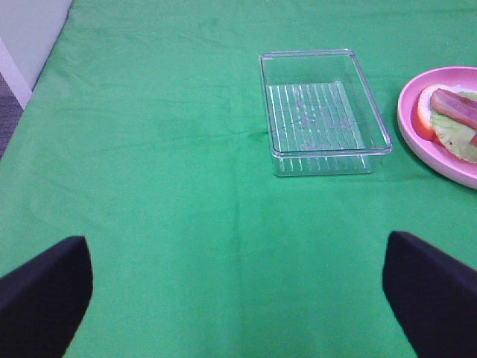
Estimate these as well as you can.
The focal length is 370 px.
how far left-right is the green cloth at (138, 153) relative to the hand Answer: left: 12.2 cm
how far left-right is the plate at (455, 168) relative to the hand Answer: right: 24.9 cm
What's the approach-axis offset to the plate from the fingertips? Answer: 28.3 cm
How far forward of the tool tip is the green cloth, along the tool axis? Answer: 34.6 cm
